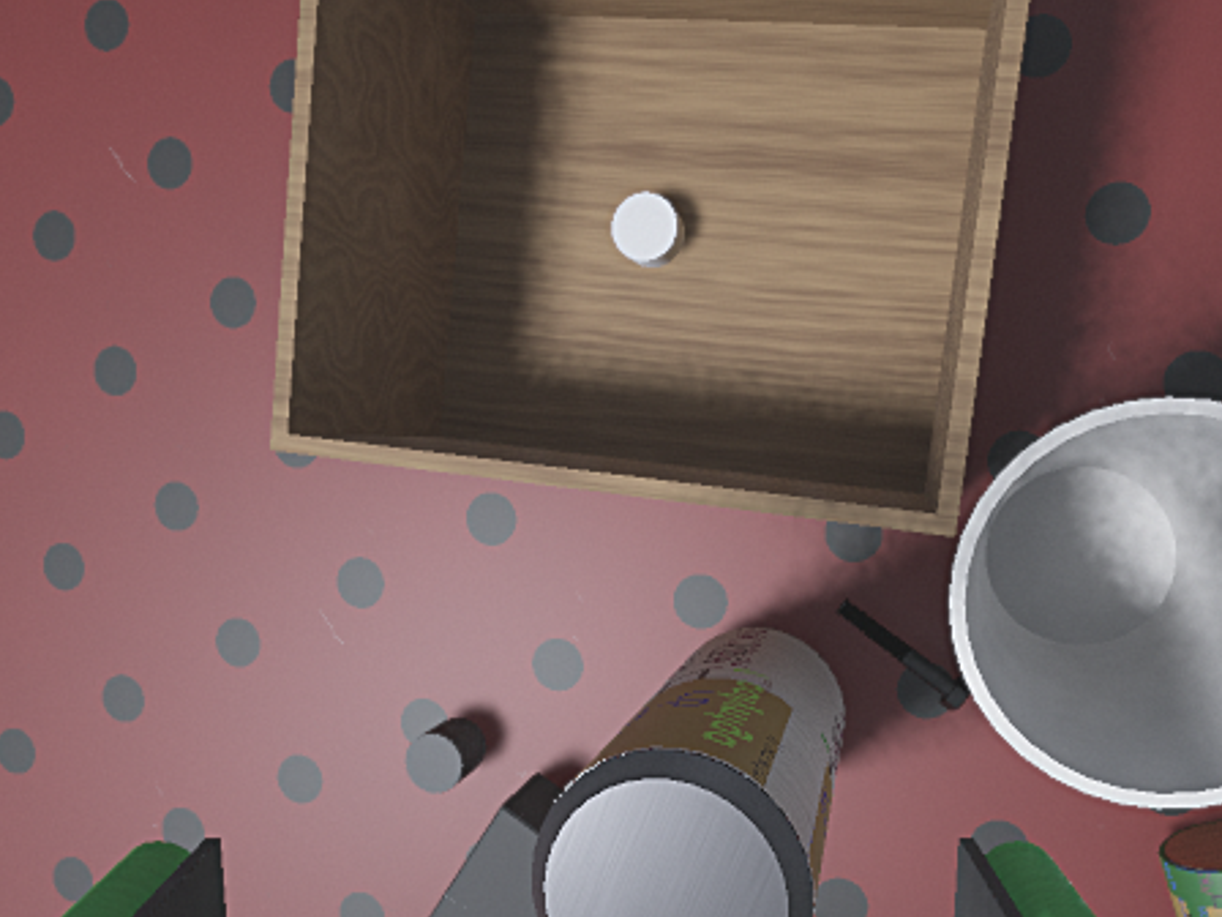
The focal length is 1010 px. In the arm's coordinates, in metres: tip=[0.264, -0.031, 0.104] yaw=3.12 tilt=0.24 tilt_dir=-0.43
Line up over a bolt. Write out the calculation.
Bolt: at (909, 659)
Where the gripper would land: (655, 799)
Error right in the picture ≈ 0.047 m
Error up in the picture ≈ 0.001 m
Picture right, in the arm's axes = (cos(yaw), sin(yaw)) = (cos(3.12), sin(3.12)) = (-1.000, 0.022)
Picture up, in the arm's axes = (-sin(yaw), cos(yaw)) = (-0.022, -1.000)
Move = error right × picture right + error up × picture up = 0.047 × (-1.000, 0.022) + 0.001 × (-0.022, -1.000) = (-0.047, 0.000) m
Target = tip + move = (0.264, -0.031) + (-0.047, 0.000) = (0.217, -0.031) m
Length of the move = √((-0.047)² + 0.000²) = 0.047 m
Already lined up (within 0.02 m)? 0.047 ≥ 0.02, so no
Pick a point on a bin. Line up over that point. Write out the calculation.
Bin: at (691, 85)
Where the gripper would land: (655, 799)
Error right in the picture ≈ -0.020 m, ignoring height (the point only appears right of the landing spot because of the viewpoint)
Error up in the picture ≈ 0.169 m
Picture right, in the arm's axes = (cos(yaw), sin(yaw)) = (cos(3.12), sin(3.12)) = (-1.000, 0.022)
Picture up, in the arm's axes = (-sin(yaw), cos(yaw)) = (-0.022, -1.000)
Move = error right × picture right + error up × picture up = -0.020 × (-1.000, 0.022) + 0.169 × (-0.022, -1.000) = (0.016, -0.169) m
Target = tip + move = (0.264, -0.031) + (0.016, -0.169) = (0.280, -0.200) m
Length of the move = √(0.016² + (-0.169)²) = 0.170 m
Already lined up (within 0.02 m)? 0.170 ≥ 0.02, so no
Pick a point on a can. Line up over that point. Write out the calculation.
Can: at (696, 839)
Where the gripper would land: (655, 799)
Error right in the picture ≈ 0.008 m
Error up in the picture ≈ -0.007 m
Picture right, in the arm's axes = (cos(yaw), sin(yaw)) = (cos(3.12), sin(3.12)) = (-1.000, 0.022)
Picture up, in the arm's axes = (-sin(yaw), cos(yaw)) = (-0.022, -1.000)
Move = error right × picture right + error up × picture up = 0.008 × (-1.000, 0.022) + (-0.007) × (-0.022, -1.000) = (-0.008, 0.007) m
Target = tip + move = (0.264, -0.031) + (-0.008, 0.007) = (0.256, -0.024) m
Length of the move = √((-0.008)² + 0.007²) = 0.011 m
Already lined up (within 0.02 m)? 0.011 < 0.02, so yes
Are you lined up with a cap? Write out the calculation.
Cap: at (445, 754)
Where the gripper would land: (655, 799)
Error right in the picture ≈ -0.092 m
Error up in the picture ≈ -0.034 m, ignoring height (the point only appears above the landing spot because of the viewpoint)
Picture right, in the arm's axes = (cos(yaw), sin(yaw)) = (cos(3.12), sin(3.12)) = (-1.000, 0.022)
Picture up, in the arm's axes = (-sin(yaw), cos(yaw)) = (-0.022, -1.000)
Move = error right × picture right + error up × picture up = -0.092 × (-1.000, 0.022) + (-0.034) × (-0.022, -1.000) = (0.093, 0.032) m
Target = tip + move = (0.264, -0.031) + (0.093, 0.032) = (0.357, 0.001) m
Length of the move = √(0.093² + 0.032²) = 0.098 m
Lined up (within 0.02 m)? 0.098 ≥ 0.02, so no
